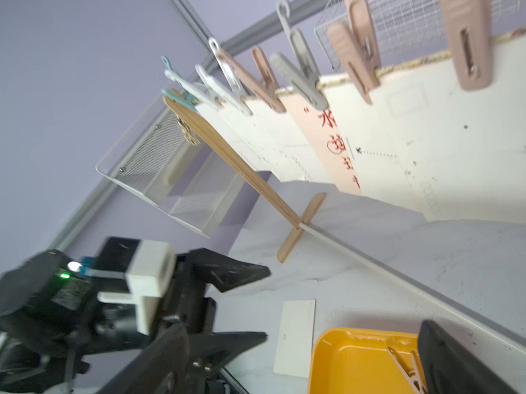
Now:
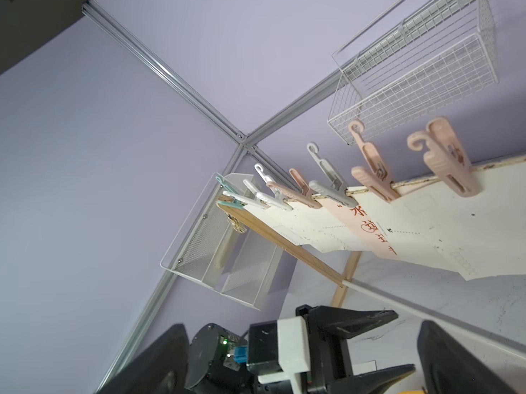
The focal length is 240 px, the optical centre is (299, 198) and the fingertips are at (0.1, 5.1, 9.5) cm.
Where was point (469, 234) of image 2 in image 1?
[451, 156]
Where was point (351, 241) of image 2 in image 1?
[313, 169]
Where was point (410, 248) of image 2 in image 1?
[377, 177]
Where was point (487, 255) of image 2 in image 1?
[463, 190]
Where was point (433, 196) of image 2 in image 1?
[426, 88]
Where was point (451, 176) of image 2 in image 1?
[465, 34]
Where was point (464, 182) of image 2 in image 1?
[479, 54]
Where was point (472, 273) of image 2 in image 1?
[436, 213]
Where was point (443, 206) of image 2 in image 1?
[434, 107]
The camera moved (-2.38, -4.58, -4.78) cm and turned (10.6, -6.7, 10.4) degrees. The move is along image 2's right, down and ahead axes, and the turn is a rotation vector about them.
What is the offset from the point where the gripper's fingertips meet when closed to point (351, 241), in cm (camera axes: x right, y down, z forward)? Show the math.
Match in image 1: (313, 169)
Lens distortion: small, but non-square pixels can throw off triangulation
Depth ≈ 35.3 cm
Right of the camera ≈ 7.6 cm
Down from the camera ≈ 6.0 cm
From the fingertips = (right, down, depth) − fingertips = (7.6, 6.0, 35.3) − (0.1, 5.1, 9.5) = (7.5, 0.9, 25.8) cm
Would the fingertips close on that exact spot? no
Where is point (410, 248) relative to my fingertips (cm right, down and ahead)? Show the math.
Match in image 1: (377, 177)
Lens distortion: small, but non-square pixels can throw off triangulation
Depth ≈ 27.5 cm
Right of the camera ≈ 12.8 cm
Down from the camera ≈ 5.4 cm
From the fingertips = (right, down, depth) − fingertips = (12.8, 5.4, 27.5) − (0.1, 5.1, 9.5) = (12.7, 0.3, 18.0) cm
Would the fingertips close on that exact spot? no
